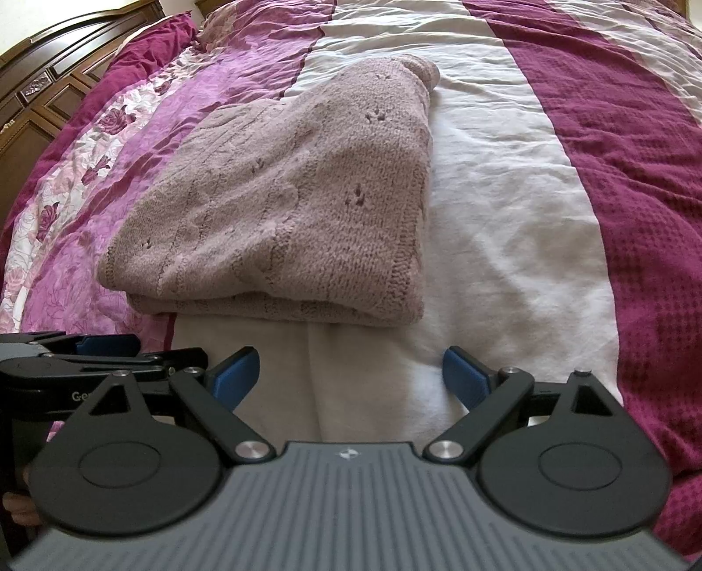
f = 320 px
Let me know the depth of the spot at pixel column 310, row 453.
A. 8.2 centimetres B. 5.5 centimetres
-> B. 5.5 centimetres
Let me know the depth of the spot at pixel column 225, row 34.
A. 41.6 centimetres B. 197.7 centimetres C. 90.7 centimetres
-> C. 90.7 centimetres
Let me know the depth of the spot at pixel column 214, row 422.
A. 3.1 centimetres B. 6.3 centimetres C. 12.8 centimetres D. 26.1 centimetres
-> B. 6.3 centimetres
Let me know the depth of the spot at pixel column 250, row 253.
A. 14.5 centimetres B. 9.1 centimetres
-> A. 14.5 centimetres
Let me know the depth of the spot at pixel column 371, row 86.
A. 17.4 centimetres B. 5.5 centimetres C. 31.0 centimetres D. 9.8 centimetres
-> A. 17.4 centimetres
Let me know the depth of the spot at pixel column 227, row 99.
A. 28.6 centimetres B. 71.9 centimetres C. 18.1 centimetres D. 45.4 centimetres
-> D. 45.4 centimetres
